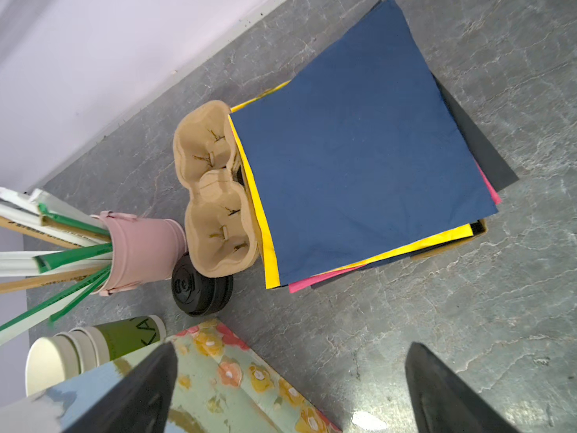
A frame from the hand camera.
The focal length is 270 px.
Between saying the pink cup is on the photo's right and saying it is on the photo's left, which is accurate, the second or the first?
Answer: the second
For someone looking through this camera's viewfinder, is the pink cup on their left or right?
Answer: left
